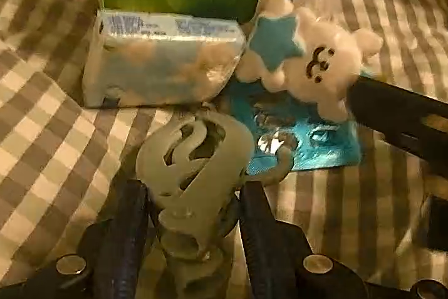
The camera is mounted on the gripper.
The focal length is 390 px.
If the photo is cropped starting at the lower edge, would the blue packet @ [306, 141] be removed before the light blue tissue pack @ [163, 57]?
Options: yes | no

yes

Suppose the light blue tissue pack @ [163, 57] is dragged straight away from the blue packet @ [306, 141]. Which way does it move in the camera's view, left or right?
Options: left | right

left

Sorting the image centre and the blue packet @ [306, 141] by x descending, which comes first, the centre or the object?
Options: the object | the centre

the object

Would tapping the white plush toy @ [306, 54] from the right move it closer to the middle of the image?
Options: yes | no

yes

To place a cup beside the light blue tissue pack @ [163, 57] on the side away from the white plush toy @ [306, 54], should it go right or left of the light blue tissue pack @ [163, 57] in the image?
Options: left | right

left

